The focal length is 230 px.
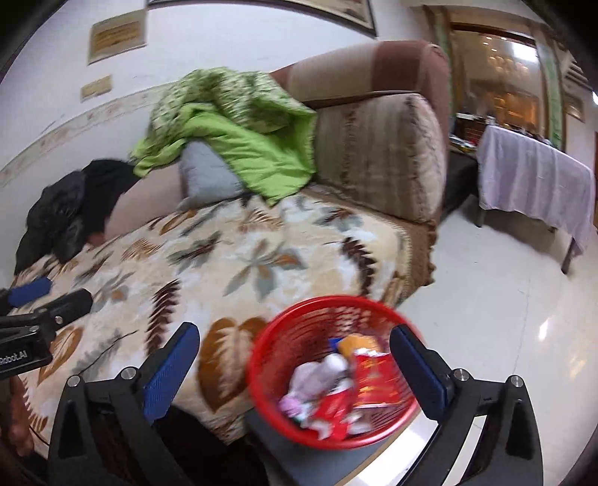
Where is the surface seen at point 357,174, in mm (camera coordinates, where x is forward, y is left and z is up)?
(604, -178, 238)

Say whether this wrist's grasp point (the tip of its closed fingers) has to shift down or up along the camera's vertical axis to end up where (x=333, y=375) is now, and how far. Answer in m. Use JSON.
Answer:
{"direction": "down", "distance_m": 0.113}

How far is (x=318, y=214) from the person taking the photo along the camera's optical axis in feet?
1.936

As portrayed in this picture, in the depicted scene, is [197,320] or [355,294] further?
[355,294]

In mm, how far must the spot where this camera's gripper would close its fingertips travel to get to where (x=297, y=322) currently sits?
192

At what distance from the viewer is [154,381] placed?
0.062 m

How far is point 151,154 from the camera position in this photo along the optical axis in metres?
0.735

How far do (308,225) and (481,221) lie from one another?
1579 millimetres

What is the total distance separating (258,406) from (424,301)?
2.741 ft

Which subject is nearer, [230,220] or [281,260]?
[281,260]

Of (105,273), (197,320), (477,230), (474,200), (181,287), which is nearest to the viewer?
(197,320)

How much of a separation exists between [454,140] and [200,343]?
2615 millimetres

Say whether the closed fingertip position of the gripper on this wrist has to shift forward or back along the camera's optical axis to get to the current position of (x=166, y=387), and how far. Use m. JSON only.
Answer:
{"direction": "back", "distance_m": 0.060}

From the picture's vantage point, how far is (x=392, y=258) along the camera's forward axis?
0.455 metres

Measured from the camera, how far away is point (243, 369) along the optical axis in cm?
28.8

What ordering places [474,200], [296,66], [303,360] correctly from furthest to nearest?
[474,200] > [296,66] > [303,360]

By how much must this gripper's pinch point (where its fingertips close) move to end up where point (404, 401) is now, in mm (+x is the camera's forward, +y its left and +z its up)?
(67, -120, -121)

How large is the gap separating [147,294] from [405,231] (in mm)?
571

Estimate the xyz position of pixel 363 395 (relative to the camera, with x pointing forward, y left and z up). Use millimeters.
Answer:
(212, -76, -151)

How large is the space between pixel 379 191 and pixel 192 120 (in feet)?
2.502

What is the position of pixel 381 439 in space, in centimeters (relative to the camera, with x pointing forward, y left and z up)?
(15.8, -8.4, -17.5)

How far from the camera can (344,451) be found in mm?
265

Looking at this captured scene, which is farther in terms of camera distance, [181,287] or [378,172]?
[378,172]

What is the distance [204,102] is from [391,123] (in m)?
0.780

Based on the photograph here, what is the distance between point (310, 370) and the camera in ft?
1.044

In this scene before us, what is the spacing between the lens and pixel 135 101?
705 millimetres

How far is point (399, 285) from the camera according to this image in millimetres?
493
